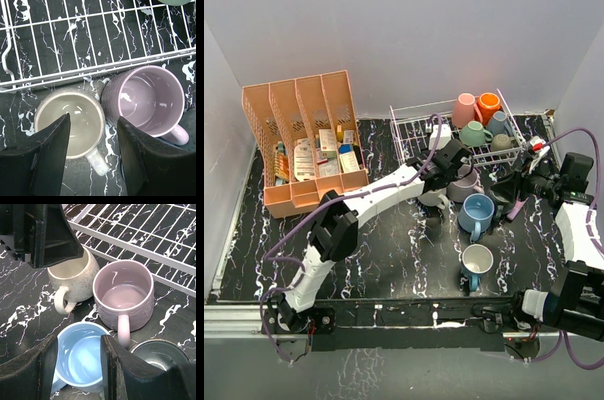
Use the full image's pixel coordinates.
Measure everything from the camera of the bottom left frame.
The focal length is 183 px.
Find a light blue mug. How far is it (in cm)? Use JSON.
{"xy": [80, 367], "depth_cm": 26.9}
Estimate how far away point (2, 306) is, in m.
0.42
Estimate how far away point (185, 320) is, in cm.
31.6
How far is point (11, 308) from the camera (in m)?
0.41
